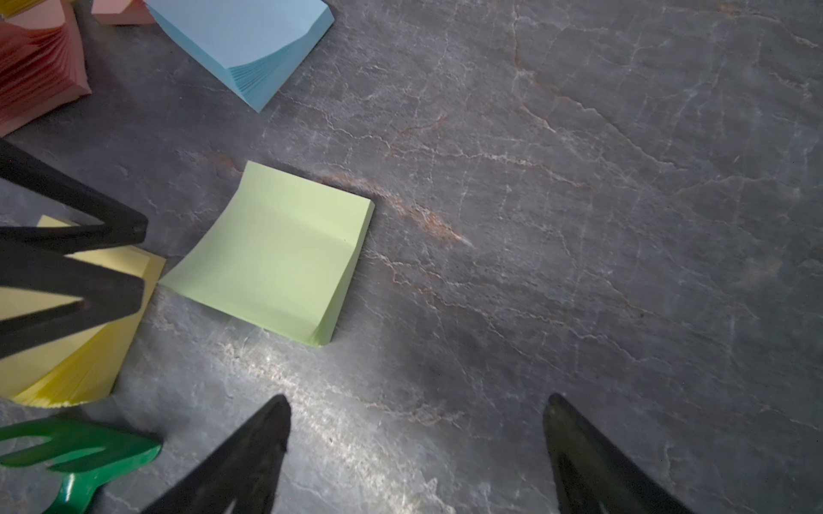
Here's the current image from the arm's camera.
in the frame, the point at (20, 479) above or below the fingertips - Below
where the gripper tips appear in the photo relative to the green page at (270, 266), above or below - Below
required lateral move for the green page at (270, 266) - Left
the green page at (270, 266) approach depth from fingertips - 0.080 m
